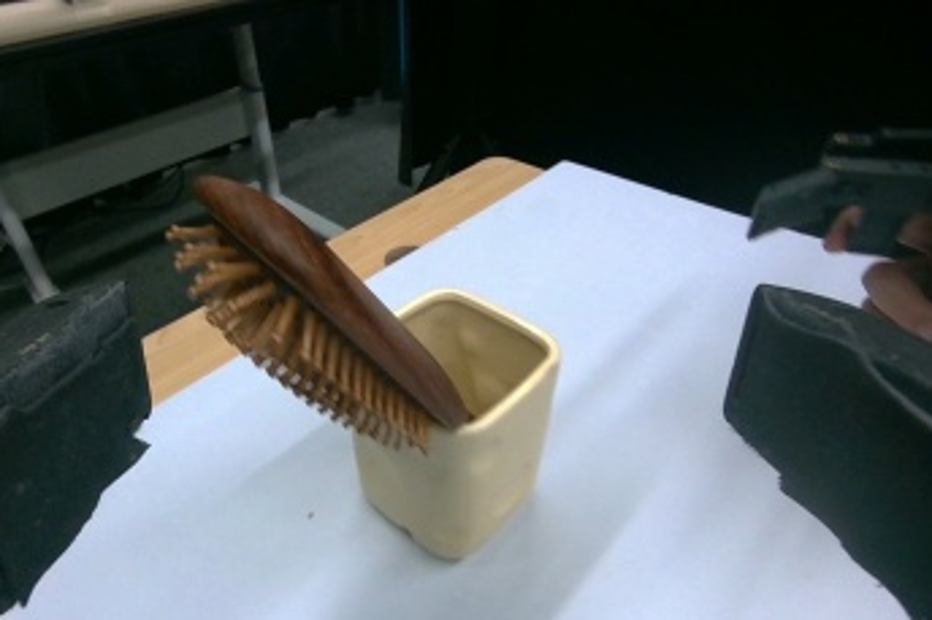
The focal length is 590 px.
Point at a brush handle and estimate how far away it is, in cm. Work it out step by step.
Pixel: (253, 217)
Opposite edges: (321, 313), (354, 277)
Apparent size = √((354 - 321)² + (313 - 277)²) = 49 px
True size ≈ 1.4 cm
Distance = focal length × true size / apparent size = 590 × 1.4 / 49 = 16.9 cm
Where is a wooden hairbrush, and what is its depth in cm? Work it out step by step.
Pixel: (293, 310)
Opposite edges: (263, 370), (357, 276)
Apparent size = √((357 - 263)² + (370 - 276)²) = 133 px
True size ≈ 3.8 cm
Distance = focal length × true size / apparent size = 590 × 3.8 / 133 = 16.9 cm
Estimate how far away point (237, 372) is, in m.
0.43
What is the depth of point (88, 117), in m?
1.76
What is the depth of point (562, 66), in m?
1.19
